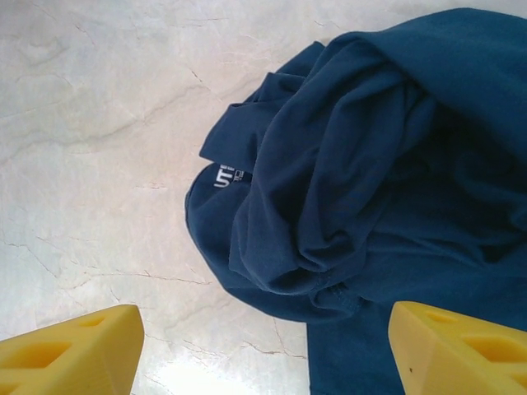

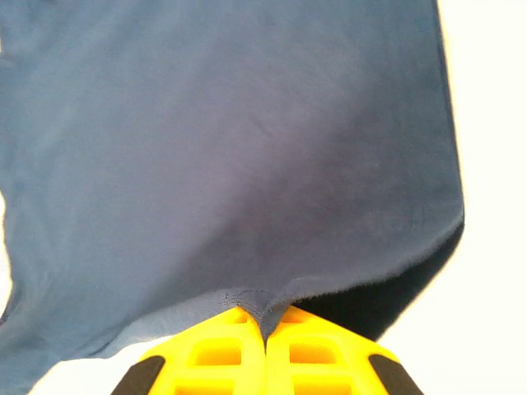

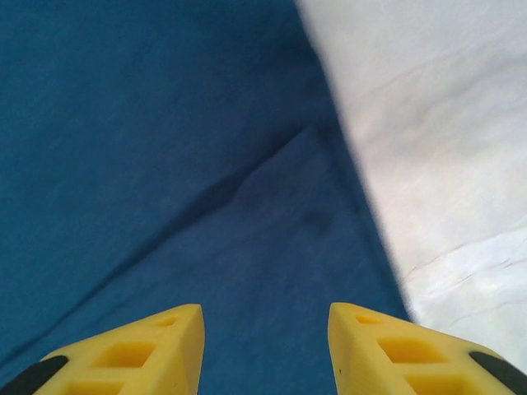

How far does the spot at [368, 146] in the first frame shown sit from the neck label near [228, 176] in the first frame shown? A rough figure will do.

120 millimeters

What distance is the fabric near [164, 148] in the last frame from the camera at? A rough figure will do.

Approximately 138 millimeters.

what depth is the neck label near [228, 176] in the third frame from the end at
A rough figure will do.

Roughly 245 millimeters.

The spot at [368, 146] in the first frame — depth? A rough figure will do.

Depth: 151 millimeters.

